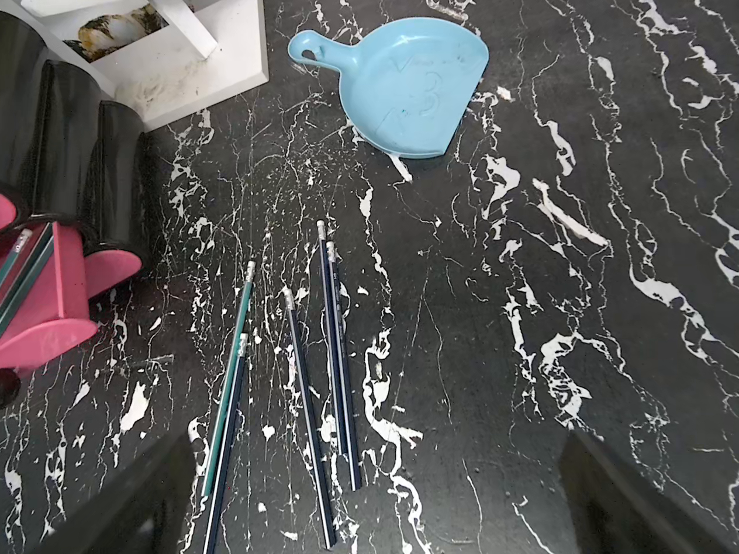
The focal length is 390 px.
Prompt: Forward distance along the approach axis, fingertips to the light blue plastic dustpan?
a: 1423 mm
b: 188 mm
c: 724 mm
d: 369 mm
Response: d: 369 mm

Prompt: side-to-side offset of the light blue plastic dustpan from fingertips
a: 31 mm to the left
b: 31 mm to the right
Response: b: 31 mm to the right

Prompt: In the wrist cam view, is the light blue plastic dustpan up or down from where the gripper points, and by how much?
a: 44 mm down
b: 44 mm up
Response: b: 44 mm up

